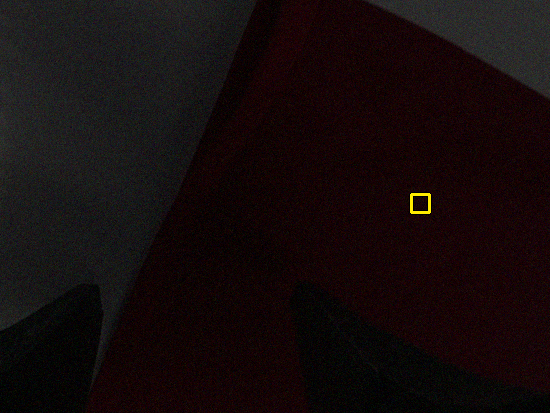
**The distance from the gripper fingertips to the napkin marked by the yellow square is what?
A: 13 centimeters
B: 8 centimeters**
B: 8 centimeters

